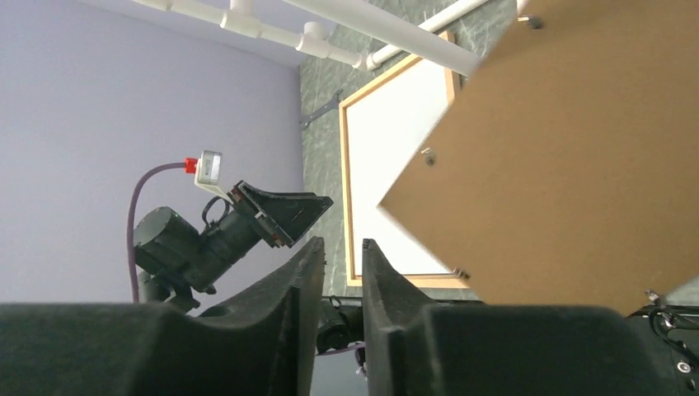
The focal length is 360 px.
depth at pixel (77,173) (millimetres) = 752
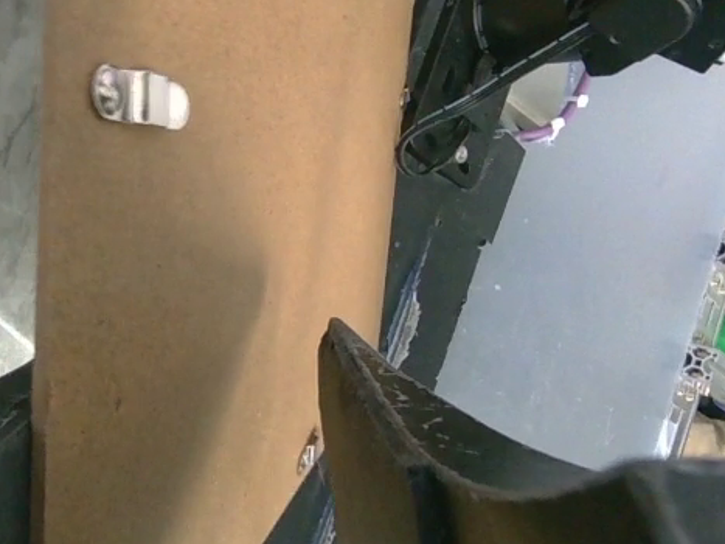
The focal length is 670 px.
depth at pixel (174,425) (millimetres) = 119
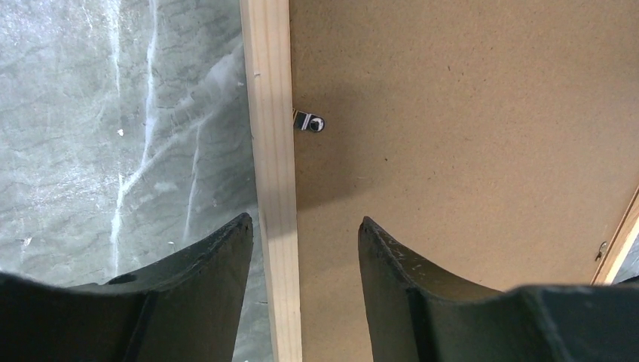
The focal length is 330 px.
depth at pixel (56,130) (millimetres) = 123
